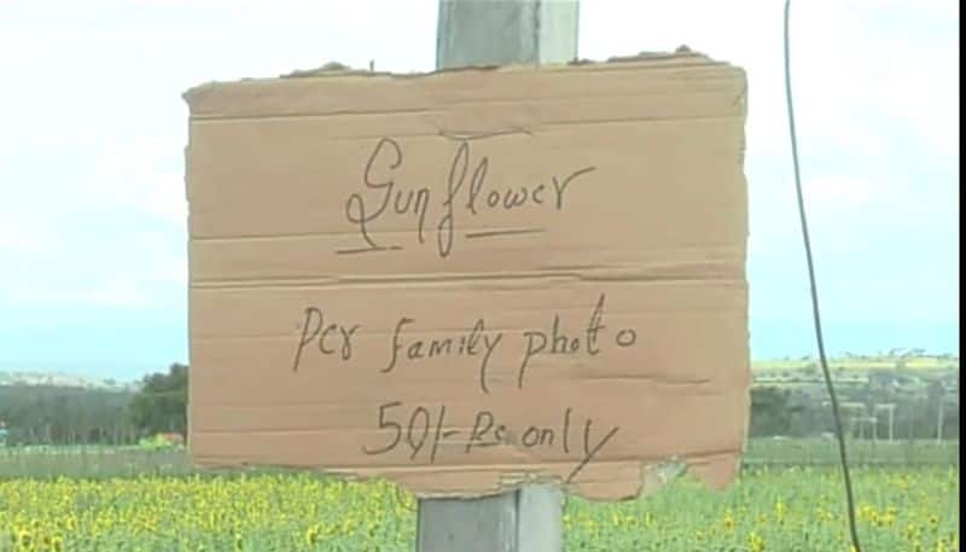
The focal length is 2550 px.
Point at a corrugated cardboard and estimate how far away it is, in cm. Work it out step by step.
Position in the image: (471, 276)
Endpoints: (191, 280), (742, 271)
Size in pixels = sqrt((742 - 191)^2 + (280 - 271)^2) = 551 px
True size ≈ 50.0 cm
Depth = focal length * true size / size in pixels = 2550 * 50.0 / 551 = 231.4 cm
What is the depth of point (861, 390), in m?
2.963
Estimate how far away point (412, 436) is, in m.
2.321
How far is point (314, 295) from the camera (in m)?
2.331
